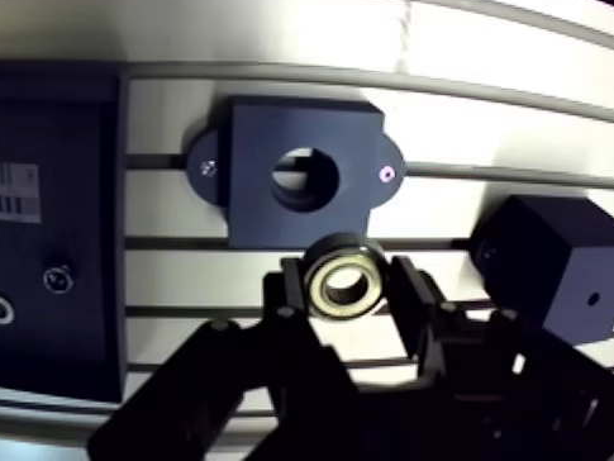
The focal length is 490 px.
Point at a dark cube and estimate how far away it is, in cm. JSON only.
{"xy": [569, 270], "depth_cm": 22.9}
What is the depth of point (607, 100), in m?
0.257
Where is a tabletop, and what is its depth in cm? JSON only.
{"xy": [485, 123], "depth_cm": 26.0}
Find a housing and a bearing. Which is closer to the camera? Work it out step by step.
Housing: pixel (258, 137), depth: about 23.0 cm
Bearing: pixel (344, 283), depth: about 18.3 cm
Compare the depths: 18.3 < 23.0
Answer: bearing
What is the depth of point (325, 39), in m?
0.233
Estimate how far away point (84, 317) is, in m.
0.291
